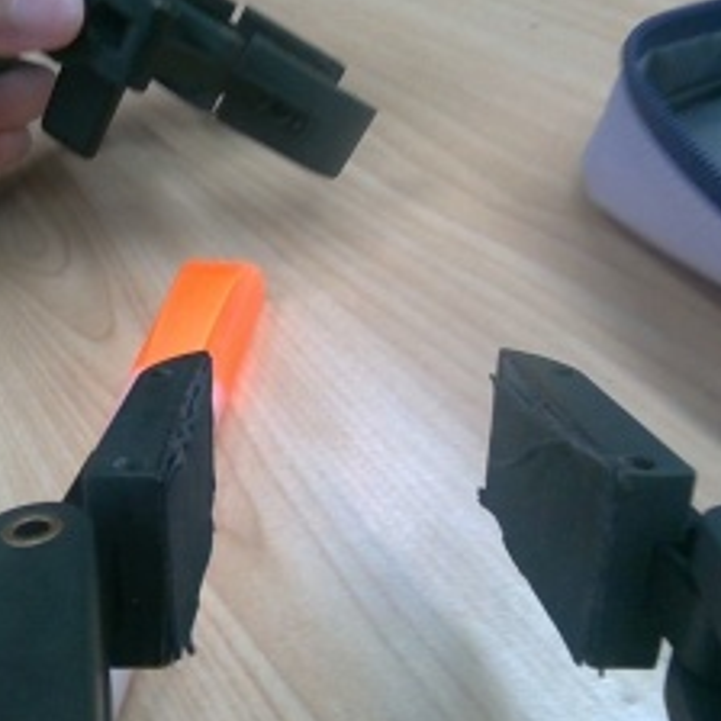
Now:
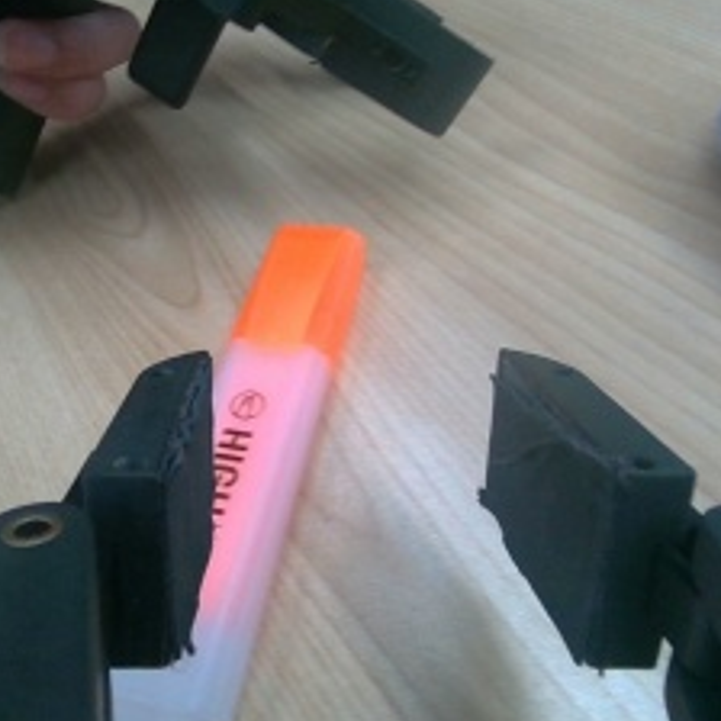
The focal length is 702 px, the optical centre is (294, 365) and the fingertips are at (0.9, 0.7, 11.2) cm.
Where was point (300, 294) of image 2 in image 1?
[201, 325]
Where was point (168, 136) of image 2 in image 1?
[93, 180]
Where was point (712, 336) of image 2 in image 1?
[570, 352]
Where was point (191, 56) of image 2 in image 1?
[98, 111]
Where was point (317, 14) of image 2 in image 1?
[204, 75]
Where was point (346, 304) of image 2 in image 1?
[244, 332]
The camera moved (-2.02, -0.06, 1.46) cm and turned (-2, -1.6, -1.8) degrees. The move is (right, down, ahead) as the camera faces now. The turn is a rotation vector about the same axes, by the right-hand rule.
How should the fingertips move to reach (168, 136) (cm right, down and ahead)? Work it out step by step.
In image 1: (93, 180)
Lens distortion: small
Corrected for the turn = (93, 180) rotated by (2, 1.6, 1.8) degrees = (118, 149)
Parallax in x = 118 - 168 = -50 px
Pixels from centre = 118 - 294 = -176 px
Depth = (focal length * move right - pixels from centre * move ahead) / parallax = (702 * (-2.02) - (-176) * 1.46) / (-50) = (-1418.04 - (-256.96)) / (-50) = -1161.08 / (-50) = 23.2 cm
Right of the camera = (x - centre x) * depth / focal length = (168 - 294) * 23.2 / 702 = -4.2 cm
Down from the camera = (y - centre y) * depth / focal length = (136 - 365) * 23.2 / 702 = -7.6 cm
From the fingertips = (right, down, depth) - fingertips = (-4.2, -7.6, 23.2) - (0.9, 0.7, 11.2) = (-5.1, -8.3, 12.0) cm
Between the fingers? no
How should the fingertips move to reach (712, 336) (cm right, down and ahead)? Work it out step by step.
In image 1: (570, 352)
Lens distortion: small
Corrected for the turn = (570, 352) rotated by (2, 1.6, 1.8) degrees = (594, 336)
Parallax in x = 594 - 712 = -118 px
Pixels from centre = 594 - 294 = 300 px
Depth = (focal length * move right - pixels from centre * move ahead) / parallax = (702 * (-2.02) - 300 * 1.46) / (-118) = (-1418.04 - 438) / (-118) = -1856.04 / (-118) = 15.7 cm
Right of the camera = (x - centre x) * depth / focal length = (712 - 294) * 15.7 / 702 = 9.3 cm
Down from the camera = (y - centre y) * depth / focal length = (336 - 365) * 15.7 / 702 = -0.6 cm
From the fingertips = (right, down, depth) - fingertips = (9.3, -0.6, 15.7) - (0.9, 0.7, 11.2) = (8.4, -1.3, 4.5) cm
Between the fingers? no
